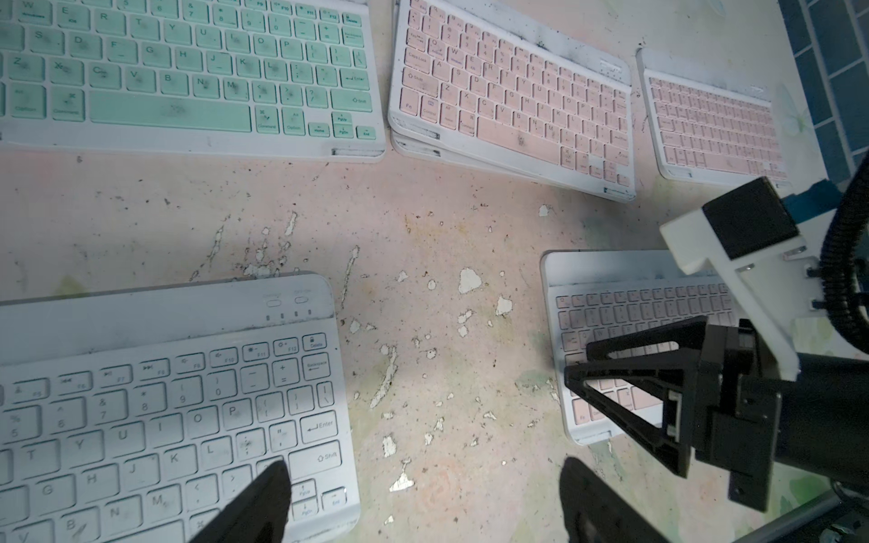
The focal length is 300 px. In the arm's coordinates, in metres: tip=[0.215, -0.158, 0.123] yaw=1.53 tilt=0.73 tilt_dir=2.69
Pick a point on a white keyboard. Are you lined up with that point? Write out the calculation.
White keyboard: pixel (140, 400)
Spot straight below the gripper: (369, 396)
Offset right in the picture: about -0.123 m
Offset up in the picture: about 0.004 m
Picture right, in the arm's axes = (cos(yaw), sin(yaw)) = (cos(1.53), sin(1.53)) = (0.041, 0.999)
Picture up, in the arm's axes = (-sin(yaw), cos(yaw)) = (-0.999, 0.041)
Move = offset right * picture right + offset up * picture up = -0.123 * (0.041, 0.999) + 0.004 * (-0.999, 0.041) = (-0.009, -0.123) m
Target = tip + move = (0.215, -0.158) + (-0.009, -0.123) = (0.206, -0.281) m
Length of the move = sqrt((-0.009)^2 + (-0.123)^2) = 0.123 m
Lined up (within 0.02 m)? 0.123 >= 0.02, so no
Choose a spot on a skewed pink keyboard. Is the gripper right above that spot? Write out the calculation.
Skewed pink keyboard: pixel (513, 95)
Spot straight below the gripper: (369, 396)
Offset right in the picture: about 0.113 m
Offset up in the picture: about 0.229 m
Picture right, in the arm's axes = (cos(yaw), sin(yaw)) = (cos(1.53), sin(1.53)) = (0.041, 0.999)
Picture up, in the arm's axes = (-sin(yaw), cos(yaw)) = (-0.999, 0.041)
Move = offset right * picture right + offset up * picture up = 0.113 * (0.041, 0.999) + 0.229 * (-0.999, 0.041) = (-0.224, 0.122) m
Target = tip + move = (0.215, -0.158) + (-0.224, 0.122) = (-0.009, -0.036) m
Length of the move = sqrt((-0.224)^2 + 0.122^2) = 0.255 m
Lined up (within 0.02 m)? 0.255 >= 0.02, so no
